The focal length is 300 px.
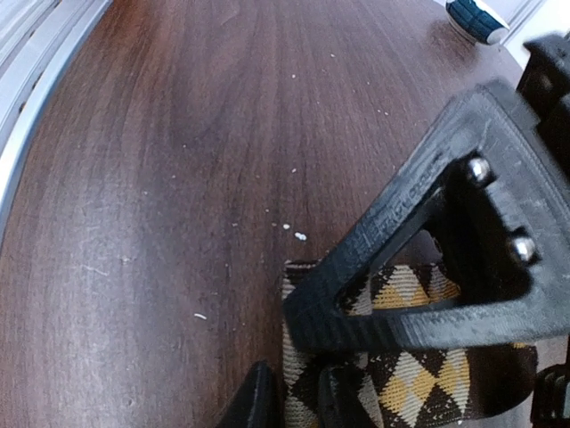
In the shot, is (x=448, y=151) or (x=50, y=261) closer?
(x=448, y=151)

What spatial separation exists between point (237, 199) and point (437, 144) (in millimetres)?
81

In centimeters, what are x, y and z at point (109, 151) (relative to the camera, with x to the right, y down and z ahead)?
(-7.8, -2.6, 11.2)

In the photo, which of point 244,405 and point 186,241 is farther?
point 186,241

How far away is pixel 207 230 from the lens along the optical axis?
0.370 ft

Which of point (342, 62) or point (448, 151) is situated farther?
point (342, 62)

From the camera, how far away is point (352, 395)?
6.9cm

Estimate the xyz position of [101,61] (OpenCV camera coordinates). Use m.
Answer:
(-0.105, -0.083, 0.131)

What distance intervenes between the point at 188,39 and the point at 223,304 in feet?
0.507

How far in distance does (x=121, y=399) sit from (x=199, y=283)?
51mm

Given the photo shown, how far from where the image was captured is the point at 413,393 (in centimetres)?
9.9

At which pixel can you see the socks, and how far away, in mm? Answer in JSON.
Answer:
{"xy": [419, 379], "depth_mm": 102}

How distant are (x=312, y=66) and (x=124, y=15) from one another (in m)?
0.136

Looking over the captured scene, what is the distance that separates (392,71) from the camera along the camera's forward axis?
0.703ft

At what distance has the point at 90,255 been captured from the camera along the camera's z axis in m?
0.093

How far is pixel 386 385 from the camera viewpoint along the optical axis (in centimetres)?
9.8

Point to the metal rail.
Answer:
(36,62)

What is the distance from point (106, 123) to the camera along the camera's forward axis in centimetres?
11.7

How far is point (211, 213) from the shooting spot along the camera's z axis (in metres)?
0.116
